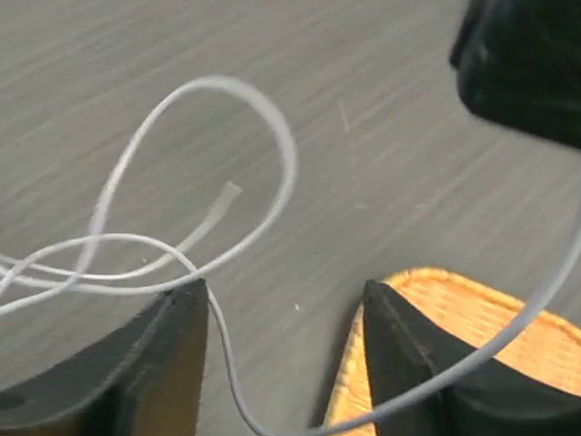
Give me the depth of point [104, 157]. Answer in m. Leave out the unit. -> 0.411
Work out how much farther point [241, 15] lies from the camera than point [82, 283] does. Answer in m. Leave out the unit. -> 0.116
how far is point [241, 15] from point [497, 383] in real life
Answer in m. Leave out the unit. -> 0.457
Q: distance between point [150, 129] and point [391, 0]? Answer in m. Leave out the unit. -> 0.261
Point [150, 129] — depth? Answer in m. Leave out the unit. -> 0.428
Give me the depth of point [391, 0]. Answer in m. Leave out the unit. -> 0.536
